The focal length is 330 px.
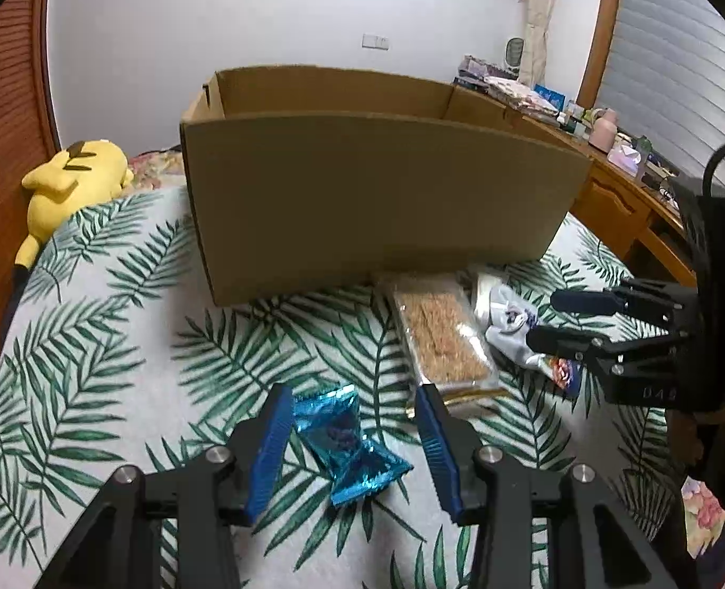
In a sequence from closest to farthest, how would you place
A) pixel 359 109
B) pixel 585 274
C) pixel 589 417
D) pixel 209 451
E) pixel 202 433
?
pixel 209 451 → pixel 202 433 → pixel 589 417 → pixel 585 274 → pixel 359 109

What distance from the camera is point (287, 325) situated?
20.0 centimetres

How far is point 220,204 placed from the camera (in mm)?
149

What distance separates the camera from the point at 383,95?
13.69 inches

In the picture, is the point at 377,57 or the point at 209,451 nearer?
the point at 209,451

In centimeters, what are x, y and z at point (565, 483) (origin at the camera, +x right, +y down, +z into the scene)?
(5.3, 4.8, 6.2)

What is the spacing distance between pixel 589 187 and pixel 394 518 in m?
1.559

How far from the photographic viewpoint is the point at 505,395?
0.169m

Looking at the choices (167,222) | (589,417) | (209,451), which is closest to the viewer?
(209,451)

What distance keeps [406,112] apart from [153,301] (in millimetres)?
362

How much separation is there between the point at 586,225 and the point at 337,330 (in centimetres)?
150.2

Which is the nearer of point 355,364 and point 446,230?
point 355,364

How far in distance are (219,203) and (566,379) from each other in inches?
9.57

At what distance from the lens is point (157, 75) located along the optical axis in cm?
120.1

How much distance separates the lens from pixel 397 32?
1.513m

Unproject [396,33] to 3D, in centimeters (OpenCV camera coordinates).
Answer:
(21.7, -161.1, 151.6)

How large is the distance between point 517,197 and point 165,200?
331 mm

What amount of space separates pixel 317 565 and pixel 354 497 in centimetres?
3.9

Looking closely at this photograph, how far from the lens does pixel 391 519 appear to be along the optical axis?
0.126 metres

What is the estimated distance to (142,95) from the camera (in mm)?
1240

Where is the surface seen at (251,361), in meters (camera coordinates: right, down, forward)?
(-0.064, 0.039, 0.178)

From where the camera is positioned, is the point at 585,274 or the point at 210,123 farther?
the point at 585,274

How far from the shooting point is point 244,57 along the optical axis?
135.5 centimetres
